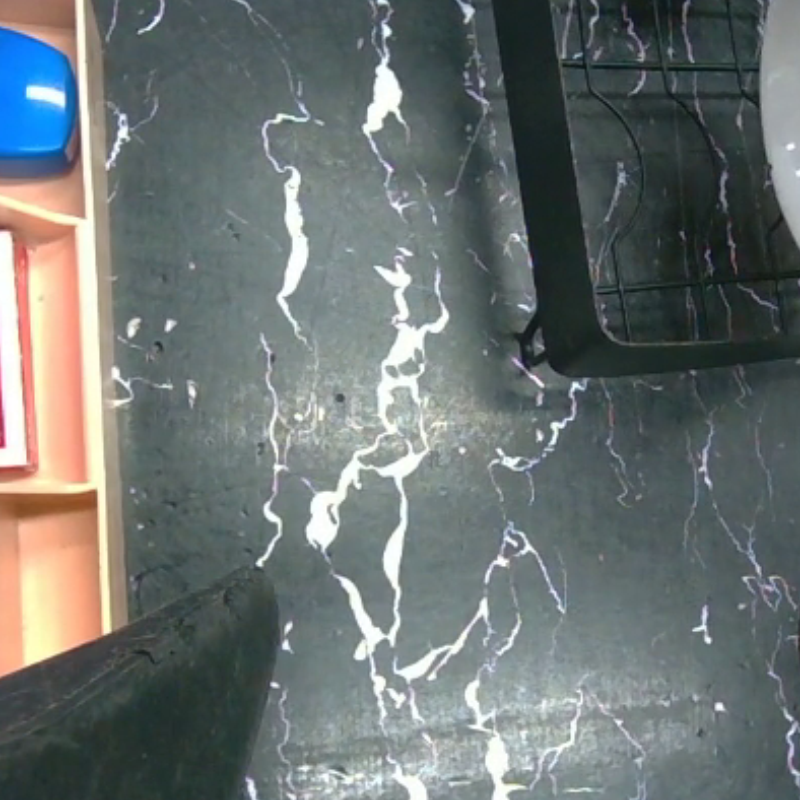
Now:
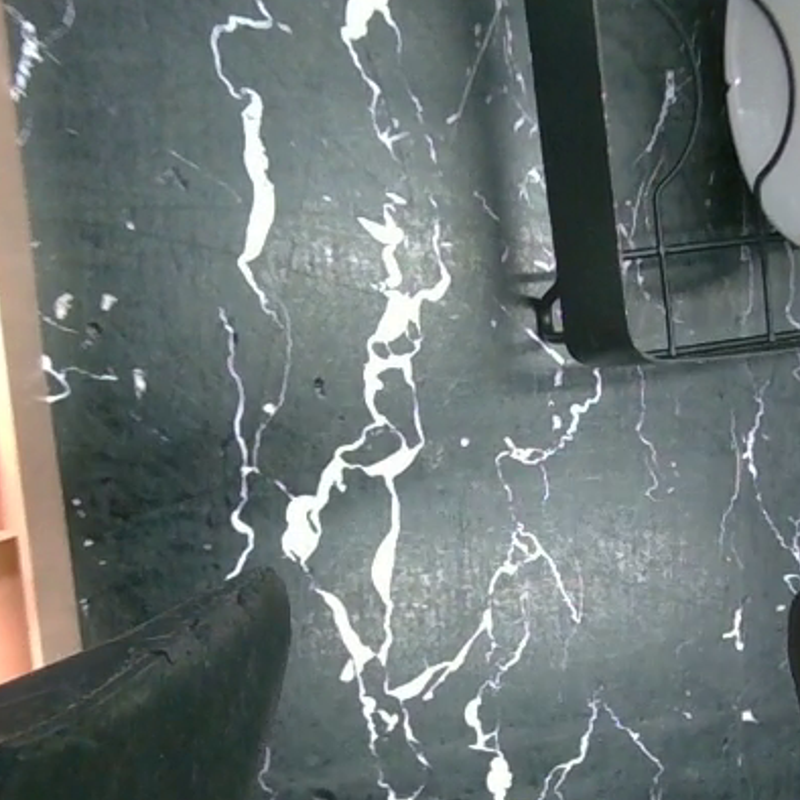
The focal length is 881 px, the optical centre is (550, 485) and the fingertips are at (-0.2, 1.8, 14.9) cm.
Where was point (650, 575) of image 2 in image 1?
[625, 573]
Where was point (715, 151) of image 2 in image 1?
[660, 223]
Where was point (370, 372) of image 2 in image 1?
[383, 389]
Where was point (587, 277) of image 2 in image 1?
[562, 286]
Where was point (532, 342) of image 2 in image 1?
[518, 369]
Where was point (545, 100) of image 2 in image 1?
[525, 167]
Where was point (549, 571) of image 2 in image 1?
[537, 565]
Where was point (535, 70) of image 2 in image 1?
[516, 147]
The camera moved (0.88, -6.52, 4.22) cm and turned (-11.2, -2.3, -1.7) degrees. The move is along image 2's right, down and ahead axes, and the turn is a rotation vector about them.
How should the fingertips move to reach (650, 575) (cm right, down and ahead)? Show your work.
In image 1: (625, 573)
Lens distortion: small
With the camera's turn undone = (625, 573) rotated by (11.2, 2.3, 1.7) degrees = (661, 403)
Disparity in y = 403 - 575 = -172 px
Pixels from centre = 403 - 485 = -82 px
Depth = (focal length * move down - pixels from centre * move ahead) / disparity = (881 * (-6.52) - (-82) * 4.22) / (-172) = (-5744.12 - (-346.04)) / (-172) = -5398.08 / (-172) = 31.4 cm
Right of the camera = (x - centre x) * depth / focal length = (650 - 550) * 31.4 / 881 = 3.6 cm
Down from the camera = (y - centre y) * depth / focal length = (575 - 485) * 31.4 / 881 = 3.2 cm
Offset = (right, down, depth) - fingertips = (3.6, 3.2, 31.4) - (-0.2, 1.8, 14.9) = (3.8, 1.4, 16.5) cm
Between the fingers? no
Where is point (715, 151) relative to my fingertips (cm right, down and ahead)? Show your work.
In image 1: (660, 223)
Lens distortion: small
With the camera's turn undone = (660, 223) rotated by (11.2, 2.3, 1.7) degrees = (718, 23)
Disparity in y = 23 - 151 = -128 px
Pixels from centre = 23 - 485 = -462 px
Depth = (focal length * move down - pixels from centre * move ahead) / disparity = (881 * (-6.52) - (-462) * 4.22) / (-128) = (-5744.12 - (-1949.64)) / (-128) = -3794.48 / (-128) = 29.6 cm
Right of the camera = (x - centre x) * depth / focal length = (715 - 550) * 29.6 / 881 = 5.5 cm
Down from the camera = (y - centre y) * depth / focal length = (151 - 485) * 29.6 / 881 = -11.2 cm
Offset = (right, down, depth) - fingertips = (5.5, -11.2, 29.6) - (-0.2, 1.8, 14.9) = (5.7, -13.0, 14.7) cm
Between the fingers? no
